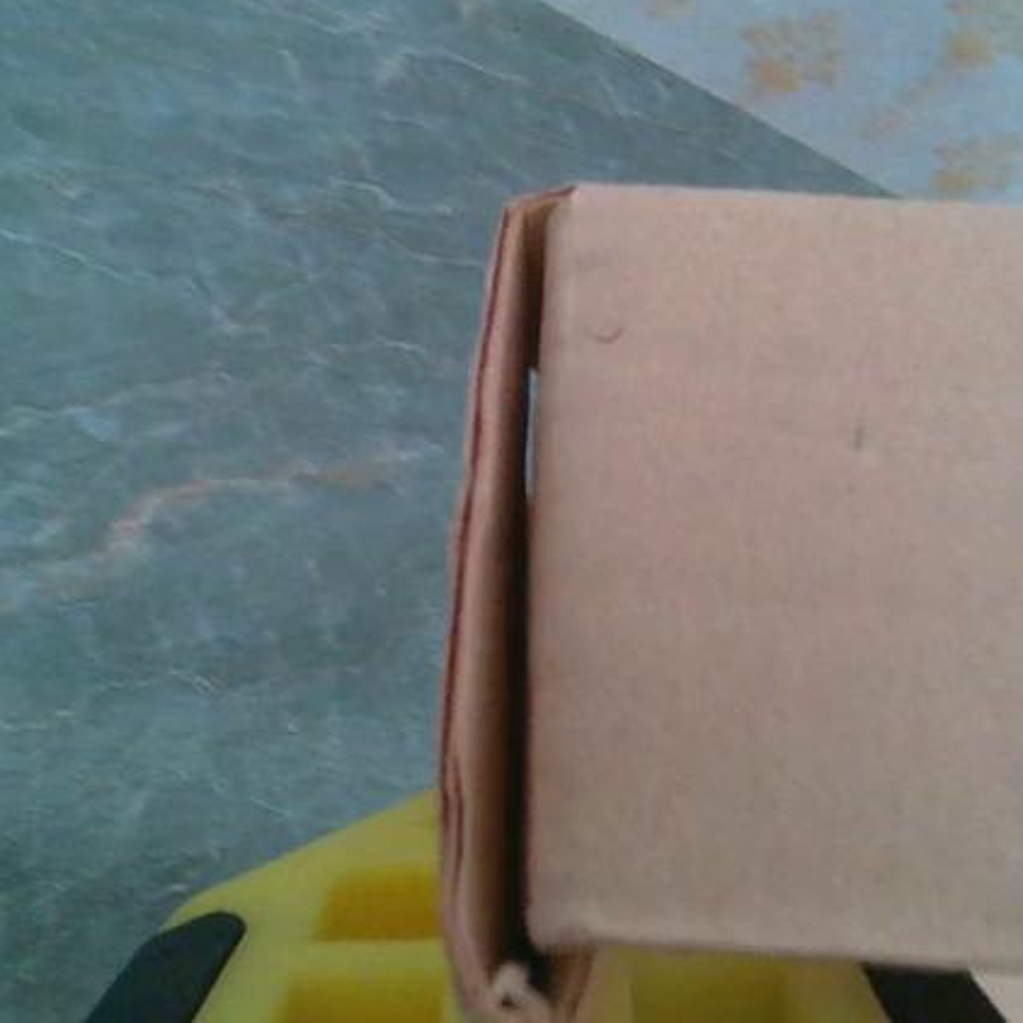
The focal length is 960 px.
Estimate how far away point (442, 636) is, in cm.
26.5
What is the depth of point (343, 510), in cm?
26.3
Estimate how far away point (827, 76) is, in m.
0.466
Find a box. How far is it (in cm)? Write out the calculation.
Pixel: (883, 633)
Edges: (878, 202), (878, 958)
Apparent size = 958 − 202 = 756 px
Physical size ≈ 3.8 cm
Depth = focal length × physical size ÷ apparent size = 960 × 3.8 ÷ 756 = 4.8 cm
